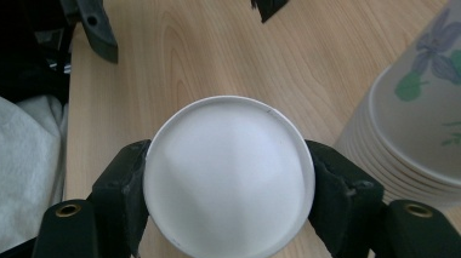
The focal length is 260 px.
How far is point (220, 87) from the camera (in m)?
0.266
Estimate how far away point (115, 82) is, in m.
0.293
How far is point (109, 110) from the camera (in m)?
0.278
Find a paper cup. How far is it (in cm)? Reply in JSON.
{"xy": [229, 179], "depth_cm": 7.4}
